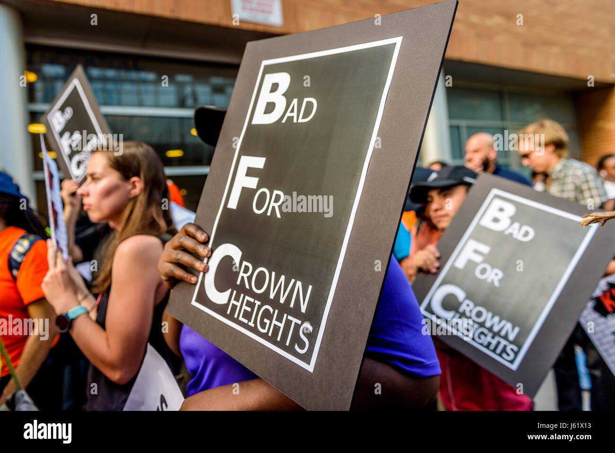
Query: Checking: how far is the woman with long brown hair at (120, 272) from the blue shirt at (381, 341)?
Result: Roughly 85 cm in a straight line.
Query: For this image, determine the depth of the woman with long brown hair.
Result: Looks like 179 cm.
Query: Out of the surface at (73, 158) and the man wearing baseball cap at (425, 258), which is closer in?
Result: Looks like the man wearing baseball cap at (425, 258).
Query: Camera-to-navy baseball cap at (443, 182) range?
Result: That's 228 cm.
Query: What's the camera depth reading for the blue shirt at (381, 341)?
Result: 131 cm from the camera.
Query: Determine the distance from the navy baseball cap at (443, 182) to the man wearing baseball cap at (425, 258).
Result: The distance is about 40 cm.
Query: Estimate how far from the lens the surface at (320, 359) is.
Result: Estimated at 117 cm.
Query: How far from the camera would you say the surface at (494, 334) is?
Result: I'd estimate 182 cm.
